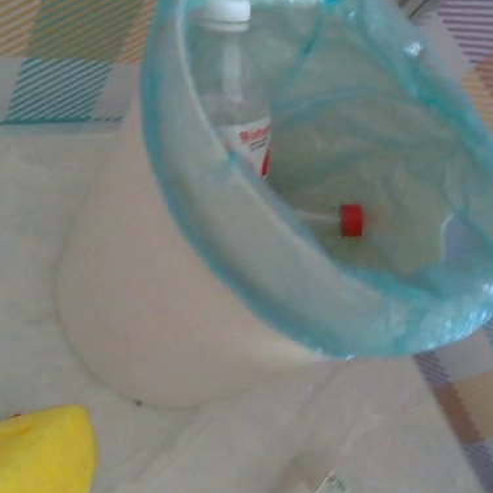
- From the camera's view, which side of the red-capped bottle seen at (x=335, y=220) should I push, left or right, to slide it away from the white-capped bottle seen at (x=239, y=93)?
= left
- A person faces the camera. To push the white-capped bottle seen at (x=239, y=93) toward the red-capped bottle seen at (x=335, y=220), which way should they slide it, their right or left?
= left
